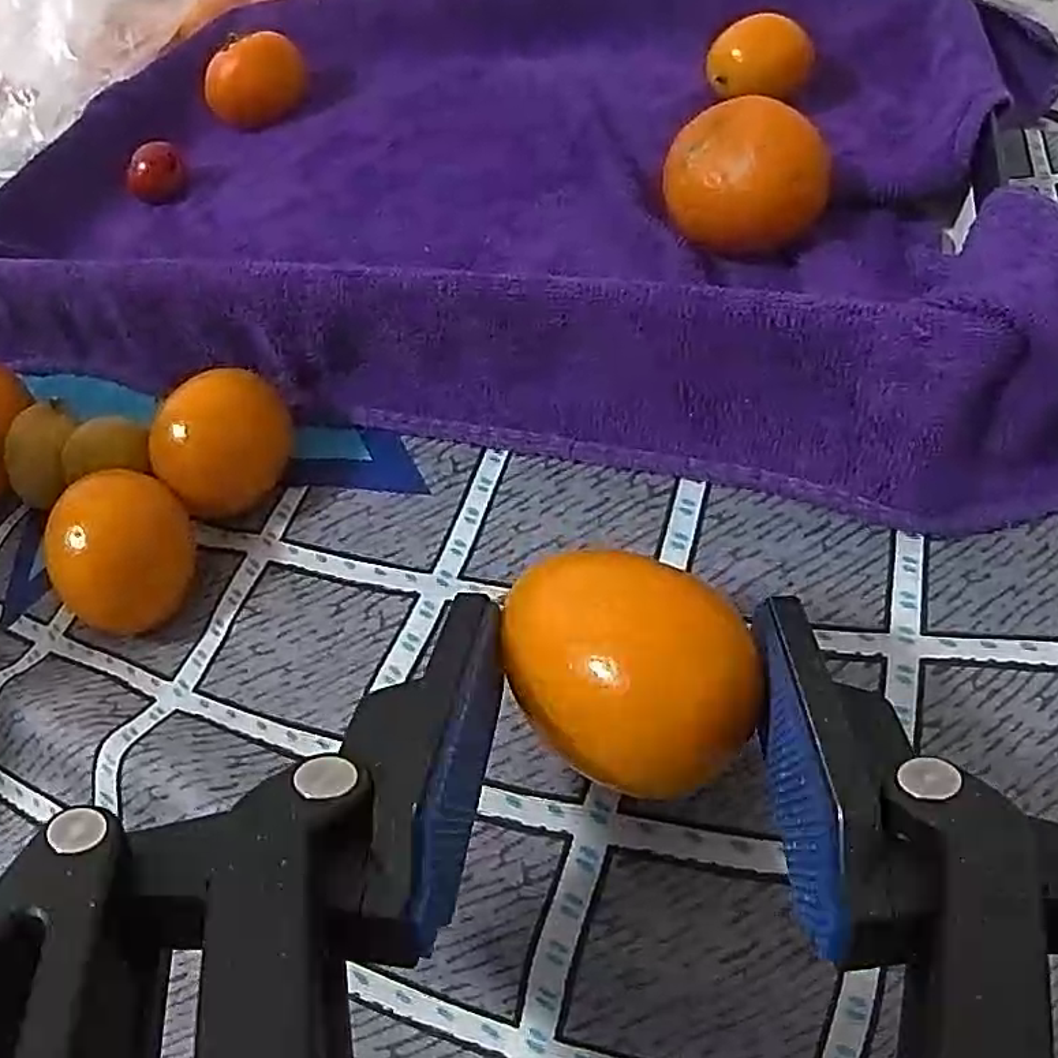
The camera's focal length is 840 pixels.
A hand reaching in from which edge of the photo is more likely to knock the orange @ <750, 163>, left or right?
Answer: right
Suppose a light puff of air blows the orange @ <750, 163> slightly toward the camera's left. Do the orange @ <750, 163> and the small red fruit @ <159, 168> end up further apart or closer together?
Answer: closer together
